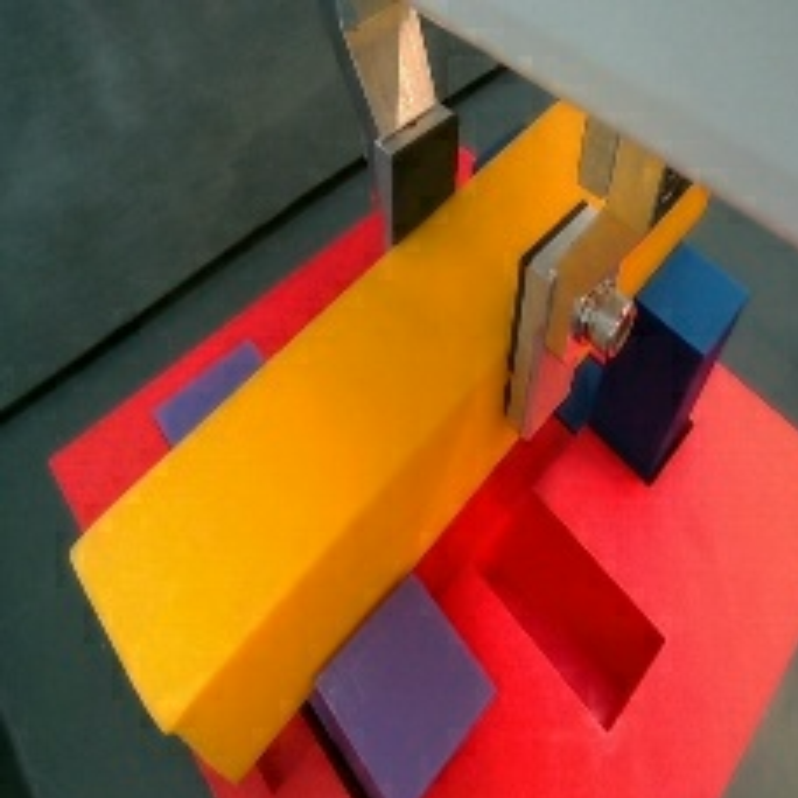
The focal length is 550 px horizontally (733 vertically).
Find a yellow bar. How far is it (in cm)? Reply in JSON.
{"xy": [225, 579], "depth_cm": 9.8}
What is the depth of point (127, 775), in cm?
21.4
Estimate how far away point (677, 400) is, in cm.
18.4
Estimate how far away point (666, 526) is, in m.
0.206
